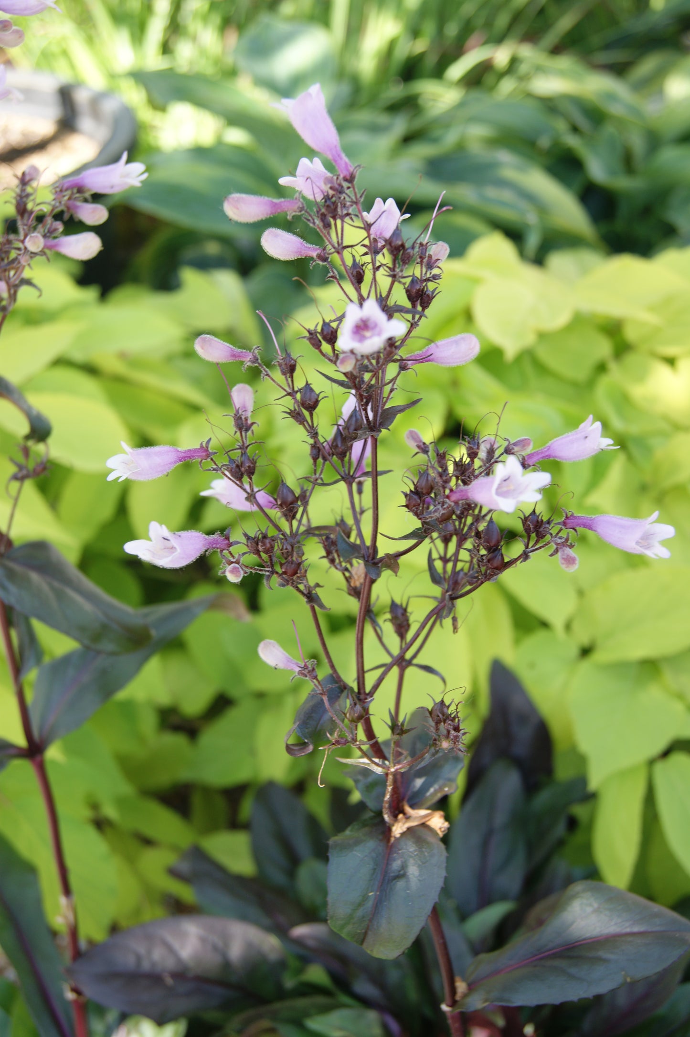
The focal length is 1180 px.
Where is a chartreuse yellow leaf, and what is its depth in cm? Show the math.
Pixel: (619, 825)
Endpoints: (611, 884), (629, 767)
Size in the image = sqrt((629 - 611)**2 + (884 - 767)**2) = 118 px
Real size ~ 4.4 cm
Distance from the camera = focal length * real size / size in the image = 1180 * 4.4 / 118 = 44.0 cm
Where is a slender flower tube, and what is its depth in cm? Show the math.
Pixel: (627, 532)
Endpoints: (564, 518), (674, 535)
Size in the image = sqrt((674 - 564)**2 + (535 - 518)**2) = 111 px
Real size ~ 2.6 cm
Distance from the camera = focal length * real size / size in the image = 1180 * 2.6 / 111 = 27.6 cm
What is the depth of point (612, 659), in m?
0.45
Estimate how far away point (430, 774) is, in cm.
30.8
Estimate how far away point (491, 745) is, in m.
0.46
